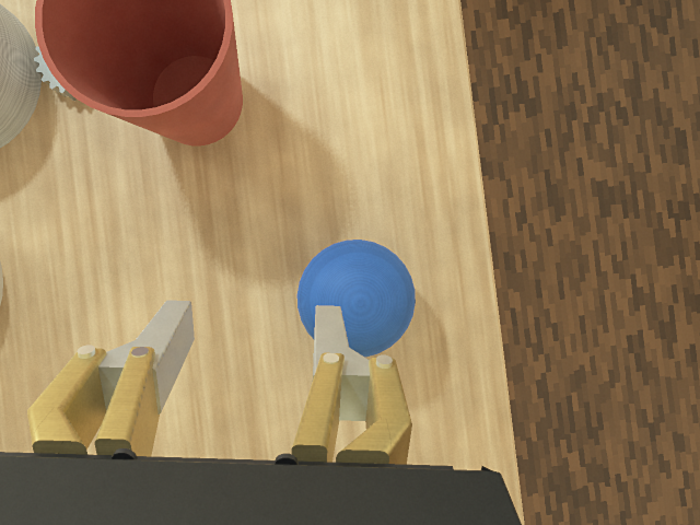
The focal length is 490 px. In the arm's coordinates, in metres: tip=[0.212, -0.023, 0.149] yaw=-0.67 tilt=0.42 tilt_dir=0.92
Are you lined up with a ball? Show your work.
Ball: at (360, 293)
Spot straight below the gripper: (284, 296)
Offset right in the picture: about 0.043 m
Offset up in the picture: about 0.009 m
Picture right, in the arm's axes = (cos(yaw), sin(yaw)) = (cos(-0.67), sin(-0.67)) = (0.784, -0.621)
Picture up, in the arm's axes = (-sin(yaw), cos(yaw)) = (0.621, 0.784)
Move = offset right * picture right + offset up * picture up = 0.043 * (0.784, -0.621) + 0.009 * (0.621, 0.784) = (0.039, -0.020) m
Goal = tip + move = (0.212, -0.023) + (0.039, -0.020) = (0.251, -0.043) m
Length of the move = sqrt(0.039^2 + (-0.020)^2) = 0.044 m
Lined up (within 0.02 m)? 0.044 >= 0.02, so no
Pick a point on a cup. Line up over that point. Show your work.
Cup: at (148, 62)
Spot straight below the gripper: (284, 296)
Offset right in the picture: about -0.085 m
Offset up in the picture: about 0.138 m
Picture right, in the arm's axes = (cos(yaw), sin(yaw)) = (cos(-0.67), sin(-0.67)) = (0.784, -0.621)
Picture up, in the arm's axes = (-sin(yaw), cos(yaw)) = (0.621, 0.784)
Move = offset right * picture right + offset up * picture up = -0.085 * (0.784, -0.621) + 0.138 * (0.621, 0.784) = (0.019, 0.161) m
Goal = tip + move = (0.212, -0.023) + (0.019, 0.161) = (0.231, 0.138) m
Length of the move = sqrt(0.019^2 + 0.161^2) = 0.162 m
Lined up before moving (within 0.02 m)? 0.162 >= 0.02, so no
